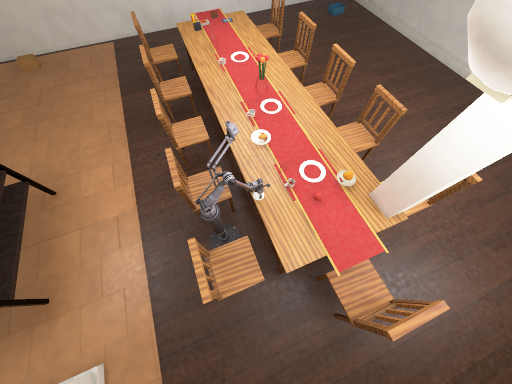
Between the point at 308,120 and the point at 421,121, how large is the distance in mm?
2402

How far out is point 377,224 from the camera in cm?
173.0

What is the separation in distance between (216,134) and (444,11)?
500.1cm

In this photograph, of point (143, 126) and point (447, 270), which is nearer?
point (447, 270)

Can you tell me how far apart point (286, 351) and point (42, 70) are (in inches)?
251.07

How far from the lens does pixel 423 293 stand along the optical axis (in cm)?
215.3

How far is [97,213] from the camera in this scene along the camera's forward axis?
8.442 ft

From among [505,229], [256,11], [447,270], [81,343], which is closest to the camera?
[81,343]

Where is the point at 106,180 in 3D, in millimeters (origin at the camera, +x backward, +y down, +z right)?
(-2798, -162, -2109)

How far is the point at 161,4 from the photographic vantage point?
430.1 cm

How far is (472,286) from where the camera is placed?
7.159ft

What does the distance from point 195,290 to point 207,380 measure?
776mm

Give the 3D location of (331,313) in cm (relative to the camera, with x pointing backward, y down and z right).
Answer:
(-207.2, 126.9, 78.8)

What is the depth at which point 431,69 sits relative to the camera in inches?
155.40

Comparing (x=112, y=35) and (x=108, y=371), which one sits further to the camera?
(x=112, y=35)

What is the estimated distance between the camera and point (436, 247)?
7.789ft

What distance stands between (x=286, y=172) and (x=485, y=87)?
144.4cm

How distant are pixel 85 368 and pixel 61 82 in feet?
15.451

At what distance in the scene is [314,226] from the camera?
1.716 metres

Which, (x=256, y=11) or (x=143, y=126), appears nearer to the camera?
(x=143, y=126)

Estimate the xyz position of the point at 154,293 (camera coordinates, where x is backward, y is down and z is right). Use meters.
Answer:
(-2.162, 1.106, -1.106)

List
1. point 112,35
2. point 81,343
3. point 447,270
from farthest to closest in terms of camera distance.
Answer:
point 112,35 > point 447,270 > point 81,343

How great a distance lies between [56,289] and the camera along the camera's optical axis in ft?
7.127
